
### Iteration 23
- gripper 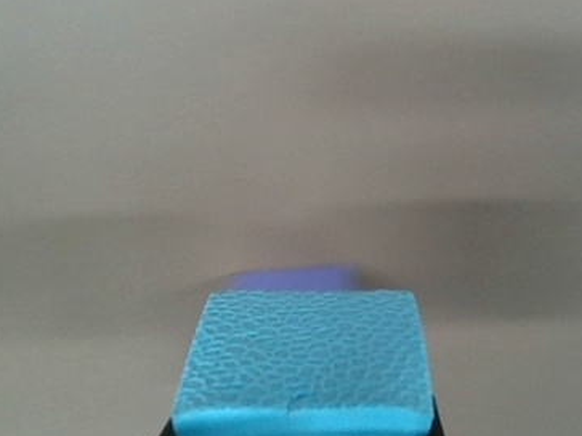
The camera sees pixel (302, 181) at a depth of 33.2 centimeters.
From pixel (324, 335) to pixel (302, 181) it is 17.6 centimeters.
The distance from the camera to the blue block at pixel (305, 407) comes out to 13.6 centimeters.

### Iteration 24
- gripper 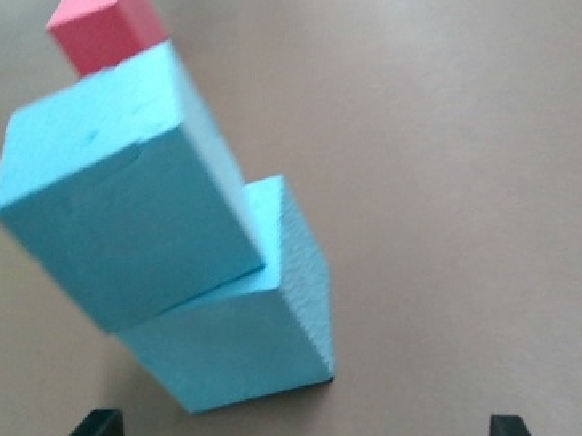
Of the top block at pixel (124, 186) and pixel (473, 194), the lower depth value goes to the top block at pixel (124, 186).
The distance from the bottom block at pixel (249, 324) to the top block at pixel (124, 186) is 7.1 centimeters.
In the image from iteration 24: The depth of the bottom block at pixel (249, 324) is 22.5 centimeters.
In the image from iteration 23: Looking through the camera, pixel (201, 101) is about 31.8 centimeters away.
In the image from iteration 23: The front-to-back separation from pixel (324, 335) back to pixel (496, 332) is 19.8 centimeters.
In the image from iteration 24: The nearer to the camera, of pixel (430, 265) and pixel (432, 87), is pixel (430, 265).
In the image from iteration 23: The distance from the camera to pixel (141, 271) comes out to 35.9 centimeters.
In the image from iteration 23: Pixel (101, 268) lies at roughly 36.0 centimeters from the camera.
